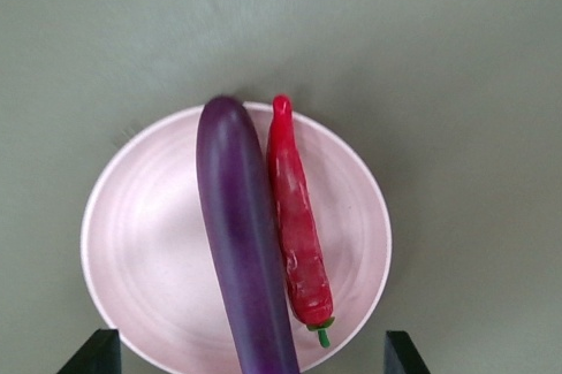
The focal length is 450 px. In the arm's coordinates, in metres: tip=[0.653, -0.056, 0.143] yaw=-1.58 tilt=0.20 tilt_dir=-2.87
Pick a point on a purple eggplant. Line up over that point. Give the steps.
Purple eggplant: at (238, 212)
Spot straight below the gripper: (254, 234)
Gap right in the picture: about -0.008 m
Gap up in the picture: about 0.014 m
Picture right, in the arm's axes = (cos(yaw), sin(yaw)) = (cos(-1.58), sin(-1.58)) = (-0.009, -1.000)
Picture up, in the arm's axes = (-sin(yaw), cos(yaw)) = (1.000, -0.009)
Move = gap right * picture right + gap up * picture up = -0.008 * (-0.009, -1.000) + 0.014 * (1.000, -0.009) = (0.014, 0.008) m
Goal = tip + move = (0.653, -0.056) + (0.014, 0.008) = (0.667, -0.048) m
Length of the move = sqrt(0.014^2 + 0.008^2) = 0.016 m
Lined up already (within 0.02 m)? 0.016 < 0.02, so yes
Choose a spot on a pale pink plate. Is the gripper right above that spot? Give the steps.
Pale pink plate: at (146, 261)
Spot straight below the gripper: (254, 234)
Gap right in the picture: about -0.076 m
Gap up in the picture: about -0.038 m
Picture right, in the arm's axes = (cos(yaw), sin(yaw)) = (cos(-1.58), sin(-1.58)) = (-0.009, -1.000)
Picture up, in the arm's axes = (-sin(yaw), cos(yaw)) = (1.000, -0.009)
Move = gap right * picture right + gap up * picture up = -0.076 * (-0.009, -1.000) + (-0.038) * (1.000, -0.009) = (-0.037, 0.076) m
Goal = tip + move = (0.653, -0.056) + (-0.037, 0.076) = (0.616, 0.020) m
Length of the move = sqrt((-0.037)^2 + 0.076^2) = 0.085 m
Lined up (within 0.02 m)? 0.085 >= 0.02, so no
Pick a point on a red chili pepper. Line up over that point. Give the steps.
Red chili pepper: at (308, 284)
Spot straight below the gripper: (254, 234)
Gap right in the picture: about 0.032 m
Gap up in the picture: about -0.045 m
Picture right, in the arm's axes = (cos(yaw), sin(yaw)) = (cos(-1.58), sin(-1.58)) = (-0.009, -1.000)
Picture up, in the arm's axes = (-sin(yaw), cos(yaw)) = (1.000, -0.009)
Move = gap right * picture right + gap up * picture up = 0.032 * (-0.009, -1.000) + (-0.045) * (1.000, -0.009) = (-0.045, -0.032) m
Goal = tip + move = (0.653, -0.056) + (-0.045, -0.032) = (0.608, -0.088) m
Length of the move = sqrt((-0.045)^2 + (-0.032)^2) = 0.055 m
Lined up already (within 0.02 m)? 0.055 >= 0.02, so no
